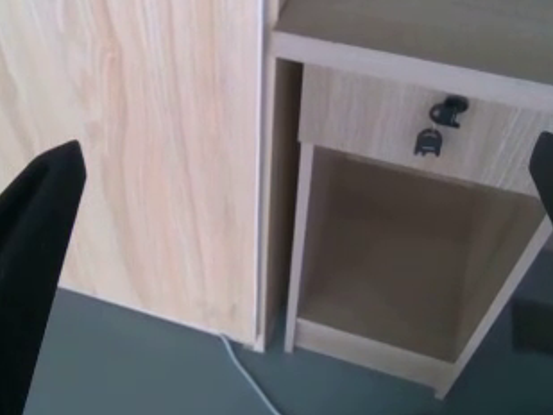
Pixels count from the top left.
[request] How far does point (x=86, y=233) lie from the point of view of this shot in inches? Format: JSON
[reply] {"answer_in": 34.9}
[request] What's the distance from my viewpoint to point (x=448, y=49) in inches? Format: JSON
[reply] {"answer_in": 20.7}
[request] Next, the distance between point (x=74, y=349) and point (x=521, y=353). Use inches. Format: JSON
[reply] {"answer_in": 31.9}
